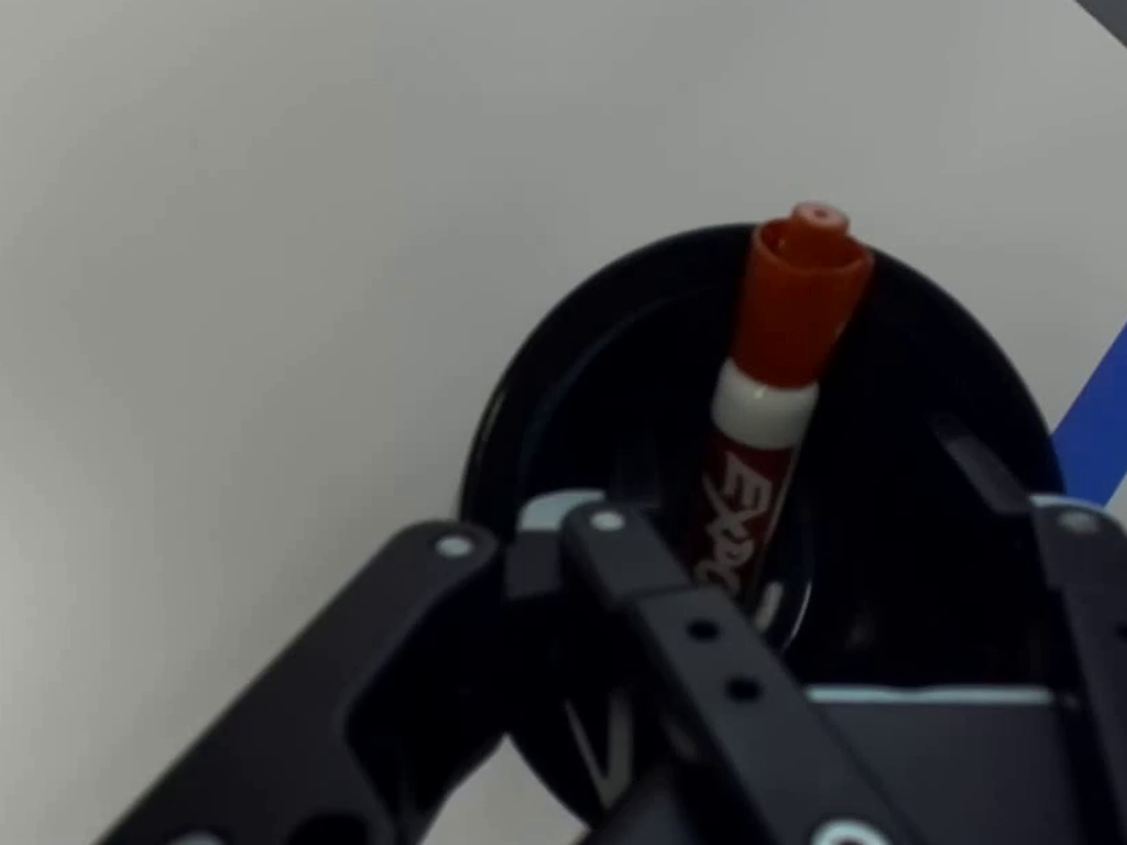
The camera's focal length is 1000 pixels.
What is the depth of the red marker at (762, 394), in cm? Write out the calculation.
Physical size ≈ 1.7 cm
Opposite edges: (720, 378), (812, 413)
Size in the image = √((812 - 720)² + (413 - 378)²) = 98 px
Depth = focal length · physical size / size in the image = 1000 · 1.7 / 98 = 17.3 cm
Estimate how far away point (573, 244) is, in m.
0.262
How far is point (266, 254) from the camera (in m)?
0.243
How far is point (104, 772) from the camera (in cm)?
21.0
